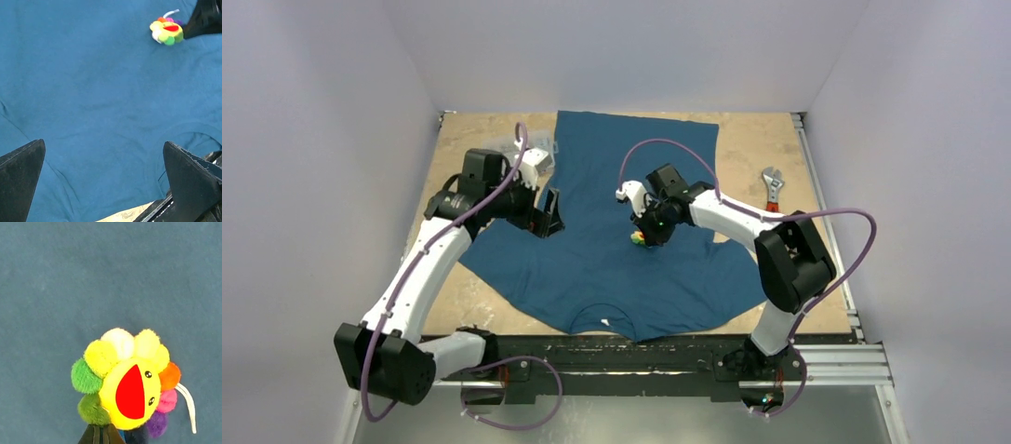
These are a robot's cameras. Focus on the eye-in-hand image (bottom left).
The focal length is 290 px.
Q: Could you estimate how far the brooch at pixel column 126, row 389 is from the camera?
1) 0.06 m 2) 0.13 m
A: 2
Q: Please report the distance between the lens and the surface at column 122, row 242.
1) 0.74 m 2) 0.16 m 3) 0.08 m 4) 0.35 m
A: 2
Q: What is the depth value of the surface at column 187, row 294?
1) 0.17 m 2) 0.31 m
A: 1
